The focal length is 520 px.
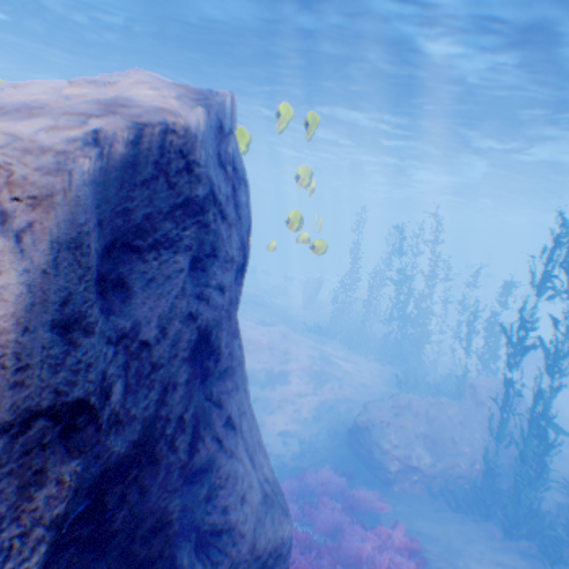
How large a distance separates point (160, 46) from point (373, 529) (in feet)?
70.8

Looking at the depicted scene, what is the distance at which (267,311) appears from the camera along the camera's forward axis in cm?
3089

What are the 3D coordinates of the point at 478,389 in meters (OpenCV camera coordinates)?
(7.16, 3.82, 18.73)

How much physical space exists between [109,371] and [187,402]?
1.41 m

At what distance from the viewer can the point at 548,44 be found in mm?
15260

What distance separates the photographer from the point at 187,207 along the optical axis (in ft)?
15.0

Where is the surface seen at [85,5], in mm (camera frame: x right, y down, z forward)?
(-7742, -10956, 20696)

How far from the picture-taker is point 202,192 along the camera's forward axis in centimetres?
469

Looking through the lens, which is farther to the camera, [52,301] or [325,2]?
[325,2]

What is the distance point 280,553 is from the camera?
20.7ft

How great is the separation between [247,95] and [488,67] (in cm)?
1484

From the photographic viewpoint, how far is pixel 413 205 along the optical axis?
69706 mm

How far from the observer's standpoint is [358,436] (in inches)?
690

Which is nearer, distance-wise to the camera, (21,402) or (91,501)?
(21,402)

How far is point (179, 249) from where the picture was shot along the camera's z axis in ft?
14.8

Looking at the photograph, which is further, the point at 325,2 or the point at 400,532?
the point at 325,2

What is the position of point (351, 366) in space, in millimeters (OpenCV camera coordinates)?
(3189, 3776, 24038)

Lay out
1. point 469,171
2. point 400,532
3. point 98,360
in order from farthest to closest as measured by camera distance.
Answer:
point 469,171, point 400,532, point 98,360

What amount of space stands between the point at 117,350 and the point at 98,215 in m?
0.93

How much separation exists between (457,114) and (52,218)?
80.8 ft

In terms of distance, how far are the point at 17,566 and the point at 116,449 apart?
90 cm

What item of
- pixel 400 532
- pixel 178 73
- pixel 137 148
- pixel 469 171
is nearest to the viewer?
pixel 137 148

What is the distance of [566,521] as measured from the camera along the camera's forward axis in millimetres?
13111
